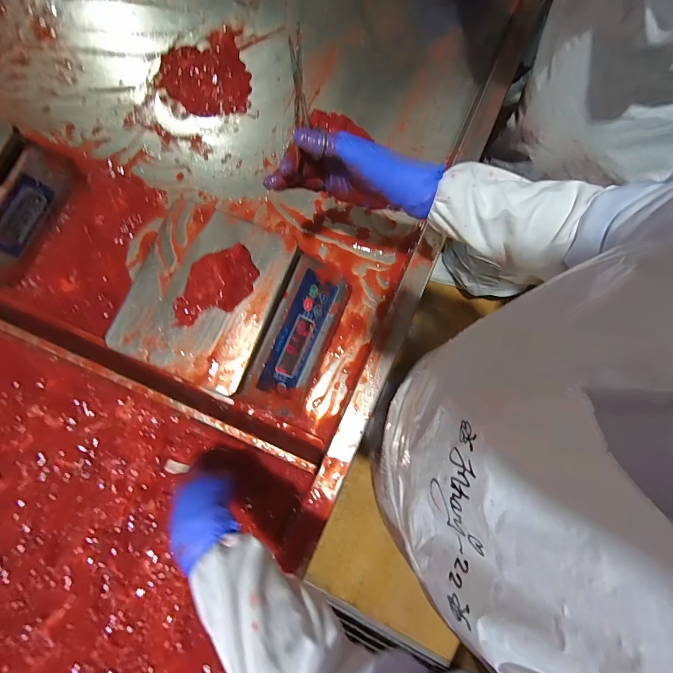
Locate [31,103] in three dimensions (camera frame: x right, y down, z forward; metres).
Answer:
(-0.568, -0.434, 0.660)

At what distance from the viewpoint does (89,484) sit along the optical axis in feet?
1.733

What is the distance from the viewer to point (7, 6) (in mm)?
675

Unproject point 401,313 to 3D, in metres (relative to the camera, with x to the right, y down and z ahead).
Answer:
(0.099, -0.034, 0.537)

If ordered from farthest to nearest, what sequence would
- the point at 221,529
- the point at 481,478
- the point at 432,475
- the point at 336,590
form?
the point at 336,590 > the point at 221,529 > the point at 432,475 > the point at 481,478

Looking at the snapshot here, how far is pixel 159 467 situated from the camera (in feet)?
1.782

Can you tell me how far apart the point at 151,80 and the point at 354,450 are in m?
0.769

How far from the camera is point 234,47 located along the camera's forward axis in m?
0.674

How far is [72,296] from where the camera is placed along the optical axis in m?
0.581

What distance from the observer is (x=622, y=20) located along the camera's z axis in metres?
0.422

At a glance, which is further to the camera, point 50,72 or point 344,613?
point 344,613

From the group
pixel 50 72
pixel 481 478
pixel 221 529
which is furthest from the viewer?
pixel 50 72

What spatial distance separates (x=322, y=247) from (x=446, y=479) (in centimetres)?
47.9

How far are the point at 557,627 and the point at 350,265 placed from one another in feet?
1.721

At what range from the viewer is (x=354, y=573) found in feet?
3.864

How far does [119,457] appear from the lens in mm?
535

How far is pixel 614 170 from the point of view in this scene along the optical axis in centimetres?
55.1

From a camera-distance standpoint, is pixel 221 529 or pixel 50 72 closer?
pixel 221 529

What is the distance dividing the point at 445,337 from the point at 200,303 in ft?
3.761

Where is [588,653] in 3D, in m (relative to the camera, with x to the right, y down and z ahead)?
(0.078, 0.097, 0.109)

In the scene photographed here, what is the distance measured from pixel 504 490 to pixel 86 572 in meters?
0.604

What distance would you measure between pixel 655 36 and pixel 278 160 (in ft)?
1.685

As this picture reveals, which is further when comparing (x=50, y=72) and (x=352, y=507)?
(x=352, y=507)
